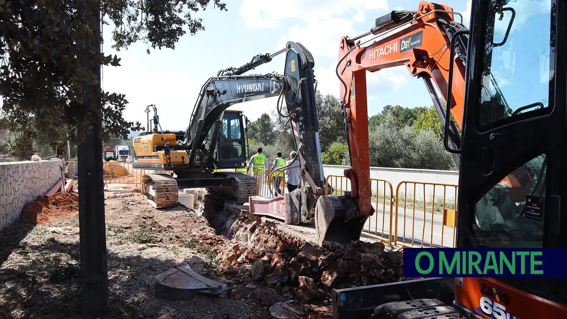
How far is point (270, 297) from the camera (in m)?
5.064
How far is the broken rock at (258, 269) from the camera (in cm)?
587.1
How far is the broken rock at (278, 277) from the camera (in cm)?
560.2
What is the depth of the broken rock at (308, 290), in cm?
515.6
